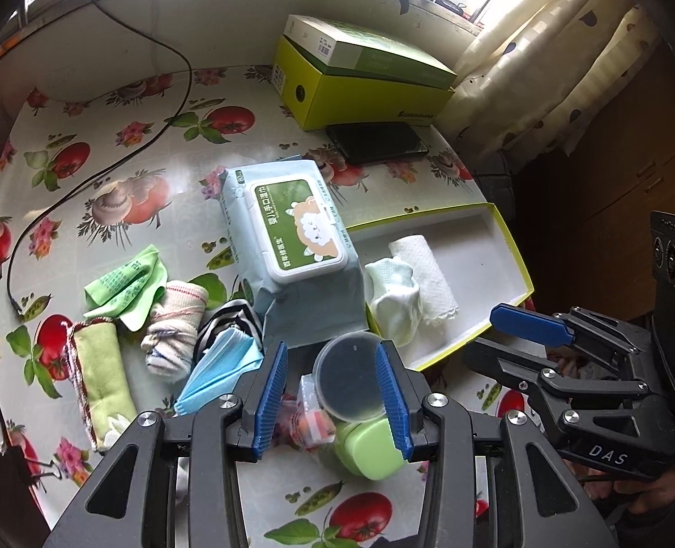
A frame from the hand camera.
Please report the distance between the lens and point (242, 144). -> 0.308 m
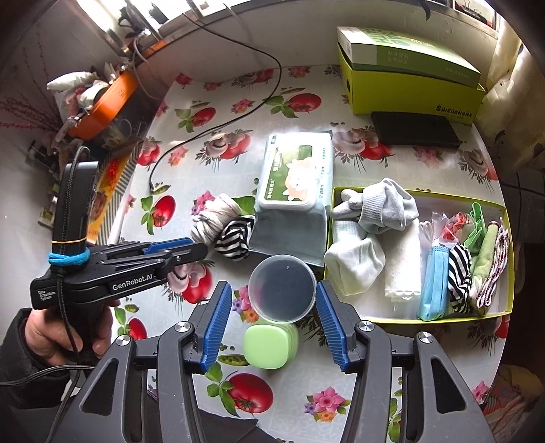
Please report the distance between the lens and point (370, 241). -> 0.205 m
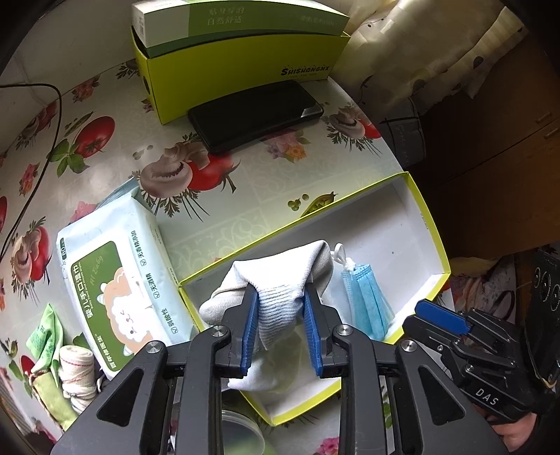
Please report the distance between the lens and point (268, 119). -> 0.227 m
